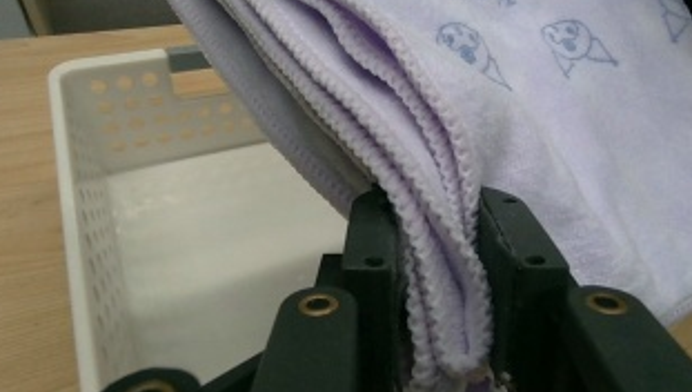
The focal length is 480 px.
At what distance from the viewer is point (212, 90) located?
13.88 inches

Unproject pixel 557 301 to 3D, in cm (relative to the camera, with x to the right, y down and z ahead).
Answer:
(3.4, 1.7, 7.4)

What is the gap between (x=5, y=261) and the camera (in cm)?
30.1

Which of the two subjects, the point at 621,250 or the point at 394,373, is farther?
the point at 621,250

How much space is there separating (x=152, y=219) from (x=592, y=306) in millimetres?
308

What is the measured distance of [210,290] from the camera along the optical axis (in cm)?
29.7

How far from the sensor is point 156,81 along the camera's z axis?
324mm

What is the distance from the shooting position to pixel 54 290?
0.953ft

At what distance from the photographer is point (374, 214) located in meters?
0.09

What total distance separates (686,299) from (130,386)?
14.1cm

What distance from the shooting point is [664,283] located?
12.8 centimetres

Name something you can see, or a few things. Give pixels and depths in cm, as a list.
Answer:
- towel (579, 123): 14.6 cm

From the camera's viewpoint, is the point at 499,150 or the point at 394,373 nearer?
the point at 394,373

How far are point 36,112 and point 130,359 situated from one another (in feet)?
0.80

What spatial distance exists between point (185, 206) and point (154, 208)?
20 mm

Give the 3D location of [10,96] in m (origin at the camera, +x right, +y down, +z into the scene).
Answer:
(-0.263, -0.078, 0.401)

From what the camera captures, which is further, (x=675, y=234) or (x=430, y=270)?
(x=675, y=234)

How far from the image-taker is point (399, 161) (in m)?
0.09
